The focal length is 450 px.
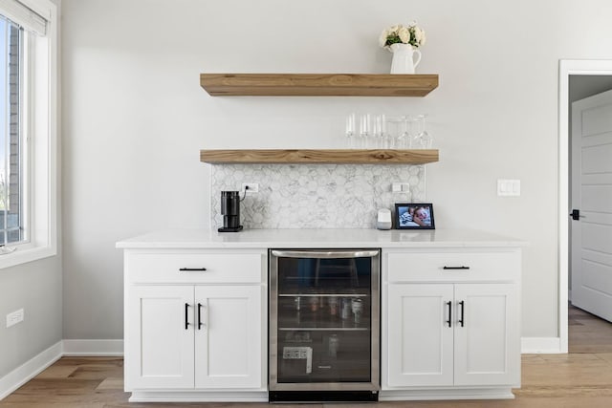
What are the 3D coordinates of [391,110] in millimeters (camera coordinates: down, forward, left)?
(-646, 3119, -590)

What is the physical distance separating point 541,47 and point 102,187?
3.19 metres

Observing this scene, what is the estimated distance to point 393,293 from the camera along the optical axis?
2420 millimetres

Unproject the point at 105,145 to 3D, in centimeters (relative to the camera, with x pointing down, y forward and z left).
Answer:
(-40, 310, 137)

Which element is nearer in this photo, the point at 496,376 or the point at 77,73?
the point at 496,376

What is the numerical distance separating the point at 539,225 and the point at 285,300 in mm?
1934

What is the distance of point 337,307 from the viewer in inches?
96.9

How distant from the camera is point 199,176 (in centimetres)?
312

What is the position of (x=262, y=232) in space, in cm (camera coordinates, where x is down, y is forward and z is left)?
(18, 284, 27)

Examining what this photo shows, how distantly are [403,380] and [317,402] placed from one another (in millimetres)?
474

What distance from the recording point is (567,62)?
3152 millimetres

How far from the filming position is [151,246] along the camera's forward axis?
238 centimetres

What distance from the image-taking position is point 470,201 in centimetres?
315

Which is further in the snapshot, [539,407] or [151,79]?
[151,79]

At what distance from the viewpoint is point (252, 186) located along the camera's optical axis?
122 inches

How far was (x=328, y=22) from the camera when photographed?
3.10 metres

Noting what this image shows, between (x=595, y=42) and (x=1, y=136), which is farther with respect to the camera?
(x=595, y=42)

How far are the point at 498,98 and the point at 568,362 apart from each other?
6.03ft

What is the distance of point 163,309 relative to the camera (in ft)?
7.88

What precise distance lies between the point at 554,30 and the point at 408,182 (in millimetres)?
1473

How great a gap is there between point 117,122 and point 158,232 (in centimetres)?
85
